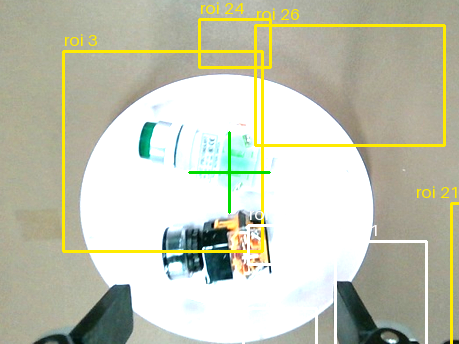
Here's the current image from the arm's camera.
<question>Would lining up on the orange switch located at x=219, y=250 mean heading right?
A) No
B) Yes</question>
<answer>A</answer>
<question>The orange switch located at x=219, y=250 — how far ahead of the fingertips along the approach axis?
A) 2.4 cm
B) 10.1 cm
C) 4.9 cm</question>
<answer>C</answer>
